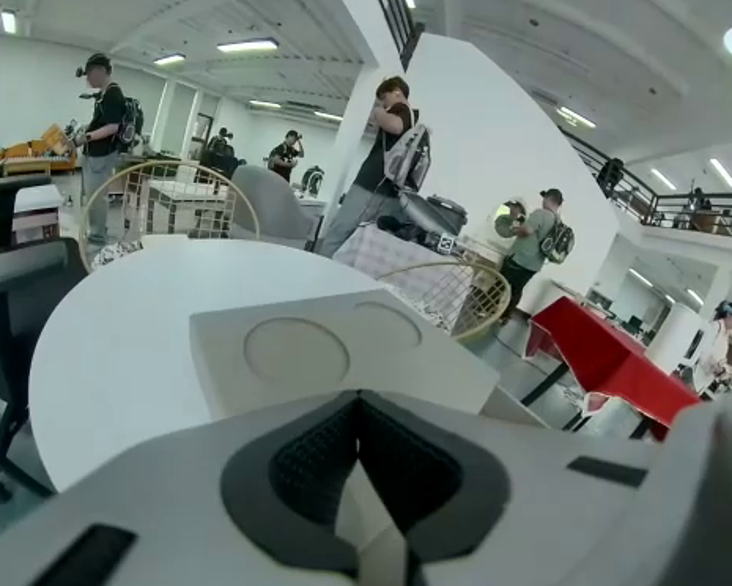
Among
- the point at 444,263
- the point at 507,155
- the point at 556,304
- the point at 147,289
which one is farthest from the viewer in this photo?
the point at 507,155

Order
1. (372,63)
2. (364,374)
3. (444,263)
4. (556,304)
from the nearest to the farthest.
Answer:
(364,374) → (444,263) → (556,304) → (372,63)

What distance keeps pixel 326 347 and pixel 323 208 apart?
288.4 cm

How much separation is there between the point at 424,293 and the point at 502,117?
10.564 feet

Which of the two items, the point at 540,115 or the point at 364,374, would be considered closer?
the point at 364,374

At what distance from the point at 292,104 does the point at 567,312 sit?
20.516ft

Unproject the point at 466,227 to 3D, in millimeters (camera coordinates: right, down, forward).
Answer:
(1422, -904, 3132)

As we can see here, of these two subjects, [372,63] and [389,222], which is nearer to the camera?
[389,222]

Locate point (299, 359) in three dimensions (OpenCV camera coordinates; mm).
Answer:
(-47, 49, 166)

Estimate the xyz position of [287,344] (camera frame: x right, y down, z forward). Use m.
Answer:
(-0.059, 0.039, 0.174)

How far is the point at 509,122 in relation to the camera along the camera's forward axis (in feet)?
8.38

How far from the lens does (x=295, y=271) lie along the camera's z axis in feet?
1.32

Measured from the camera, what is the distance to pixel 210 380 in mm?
123

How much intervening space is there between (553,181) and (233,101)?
6820 millimetres

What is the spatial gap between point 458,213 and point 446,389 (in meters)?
2.86

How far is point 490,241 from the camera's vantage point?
121.98 inches

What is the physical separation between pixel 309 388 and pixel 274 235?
3.168ft

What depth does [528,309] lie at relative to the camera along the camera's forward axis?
10.516 feet

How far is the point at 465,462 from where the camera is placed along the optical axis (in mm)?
58

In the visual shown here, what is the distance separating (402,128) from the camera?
3.967 feet

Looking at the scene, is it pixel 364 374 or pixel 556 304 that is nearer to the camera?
pixel 364 374

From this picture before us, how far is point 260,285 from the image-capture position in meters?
0.32

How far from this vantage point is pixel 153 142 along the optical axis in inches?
143.79
